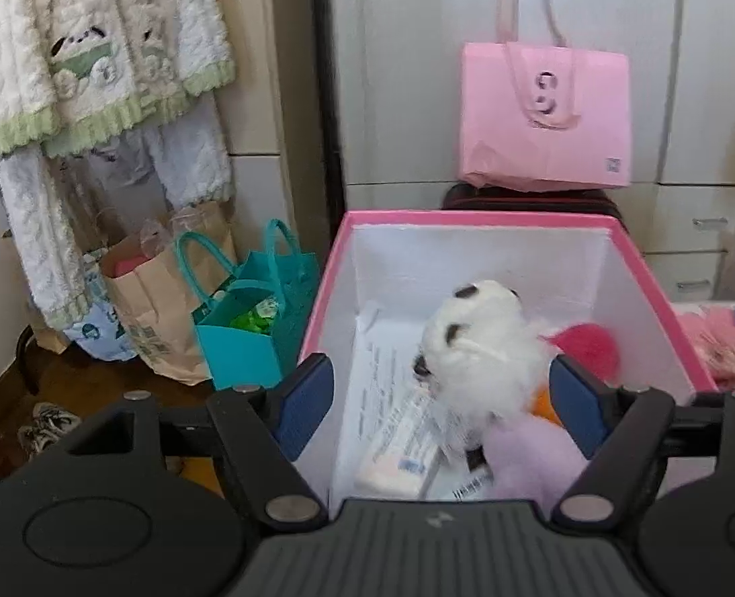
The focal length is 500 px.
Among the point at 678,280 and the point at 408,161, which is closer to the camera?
the point at 408,161

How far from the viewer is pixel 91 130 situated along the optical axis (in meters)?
0.71

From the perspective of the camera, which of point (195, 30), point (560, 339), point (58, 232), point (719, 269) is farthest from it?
point (719, 269)

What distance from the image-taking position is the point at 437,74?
0.90 m

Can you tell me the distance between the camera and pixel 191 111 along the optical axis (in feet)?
3.34

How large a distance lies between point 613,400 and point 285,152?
1.15 meters

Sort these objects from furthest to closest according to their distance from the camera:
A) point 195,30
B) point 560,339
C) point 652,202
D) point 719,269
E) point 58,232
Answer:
point 719,269 → point 652,202 → point 195,30 → point 58,232 → point 560,339

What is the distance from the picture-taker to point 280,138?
1132mm

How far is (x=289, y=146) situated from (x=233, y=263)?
1.021 ft

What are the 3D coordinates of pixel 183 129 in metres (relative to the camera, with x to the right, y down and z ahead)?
(-0.425, -0.365, 1.033)

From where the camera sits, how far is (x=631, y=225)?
104.8cm

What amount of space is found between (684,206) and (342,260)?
1.02 m

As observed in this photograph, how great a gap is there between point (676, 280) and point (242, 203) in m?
1.14

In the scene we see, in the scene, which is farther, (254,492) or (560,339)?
(560,339)

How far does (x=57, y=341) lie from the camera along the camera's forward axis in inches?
48.07

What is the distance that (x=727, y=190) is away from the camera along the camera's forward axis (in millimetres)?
961

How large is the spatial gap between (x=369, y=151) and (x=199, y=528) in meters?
1.01

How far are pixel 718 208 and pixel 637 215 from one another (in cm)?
23.3

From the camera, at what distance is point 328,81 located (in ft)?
3.33

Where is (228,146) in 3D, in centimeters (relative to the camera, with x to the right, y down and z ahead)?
(-34.8, -36.1, 115.5)

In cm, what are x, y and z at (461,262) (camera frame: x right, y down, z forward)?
(7.2, -2.7, 38.1)

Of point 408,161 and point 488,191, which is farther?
point 408,161

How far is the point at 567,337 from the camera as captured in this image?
345 mm
